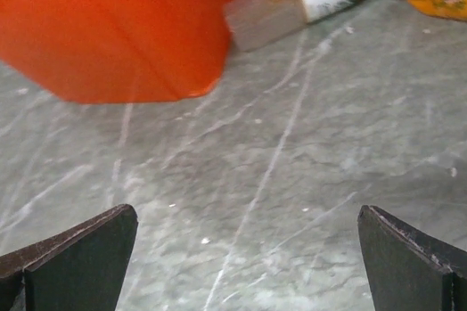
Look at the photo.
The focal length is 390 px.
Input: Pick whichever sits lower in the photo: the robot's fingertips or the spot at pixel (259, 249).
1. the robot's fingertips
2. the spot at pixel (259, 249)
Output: 2
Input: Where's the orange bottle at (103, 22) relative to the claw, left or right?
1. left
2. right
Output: 1
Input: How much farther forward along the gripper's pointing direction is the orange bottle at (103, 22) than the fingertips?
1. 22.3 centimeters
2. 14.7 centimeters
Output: 1
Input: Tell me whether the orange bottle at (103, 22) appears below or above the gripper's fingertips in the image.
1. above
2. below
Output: 1
